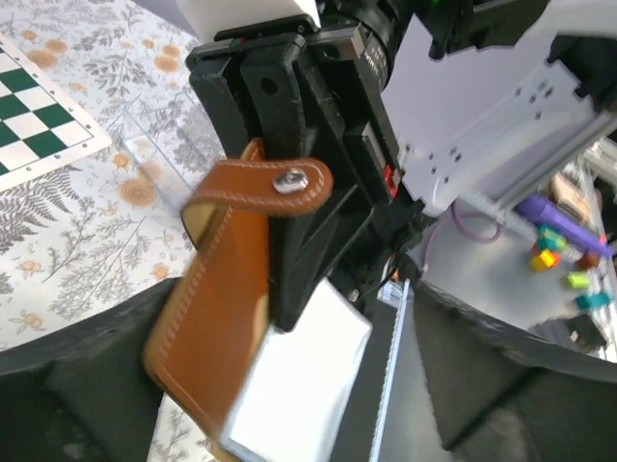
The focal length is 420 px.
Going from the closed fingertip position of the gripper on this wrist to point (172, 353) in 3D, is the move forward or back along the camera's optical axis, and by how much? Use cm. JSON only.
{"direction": "back", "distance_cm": 3.2}

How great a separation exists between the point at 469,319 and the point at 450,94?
723mm

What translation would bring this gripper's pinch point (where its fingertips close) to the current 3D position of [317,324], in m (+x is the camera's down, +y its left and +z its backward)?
(0.030, -0.010, -0.072)

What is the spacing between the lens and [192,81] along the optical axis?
0.173 metres

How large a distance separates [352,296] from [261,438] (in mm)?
383

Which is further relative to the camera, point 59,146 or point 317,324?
point 59,146

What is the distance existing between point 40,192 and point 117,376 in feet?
1.552

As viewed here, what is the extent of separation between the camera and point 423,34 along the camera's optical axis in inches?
26.72

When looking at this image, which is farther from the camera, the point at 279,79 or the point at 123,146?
the point at 123,146

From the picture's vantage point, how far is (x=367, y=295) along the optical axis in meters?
0.570

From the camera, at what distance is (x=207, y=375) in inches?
5.56

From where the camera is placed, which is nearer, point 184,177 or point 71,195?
point 71,195

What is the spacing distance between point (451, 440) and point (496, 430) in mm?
28

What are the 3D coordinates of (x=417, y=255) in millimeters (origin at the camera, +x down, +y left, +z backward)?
(40, -176, -671)

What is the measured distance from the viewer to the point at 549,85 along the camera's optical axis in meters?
0.417

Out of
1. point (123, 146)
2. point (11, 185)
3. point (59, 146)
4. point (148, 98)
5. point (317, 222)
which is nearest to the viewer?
point (317, 222)

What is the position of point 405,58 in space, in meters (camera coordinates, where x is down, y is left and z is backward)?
(-0.298, -0.167, -0.718)

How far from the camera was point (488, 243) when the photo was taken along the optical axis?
30.07 inches

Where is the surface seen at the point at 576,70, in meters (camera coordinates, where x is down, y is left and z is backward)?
(-0.156, -0.260, -0.406)

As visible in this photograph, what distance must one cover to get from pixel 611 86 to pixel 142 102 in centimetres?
58.4

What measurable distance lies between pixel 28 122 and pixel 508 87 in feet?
2.378

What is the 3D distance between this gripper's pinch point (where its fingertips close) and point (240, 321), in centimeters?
3.1

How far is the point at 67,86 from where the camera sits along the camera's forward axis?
0.580 metres

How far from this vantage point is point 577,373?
6.7cm

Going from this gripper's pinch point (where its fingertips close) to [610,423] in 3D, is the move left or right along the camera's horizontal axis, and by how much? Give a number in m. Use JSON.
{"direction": "right", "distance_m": 0.045}

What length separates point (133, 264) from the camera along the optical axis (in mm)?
473

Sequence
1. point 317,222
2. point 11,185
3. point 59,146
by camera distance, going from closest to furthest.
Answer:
point 317,222
point 11,185
point 59,146
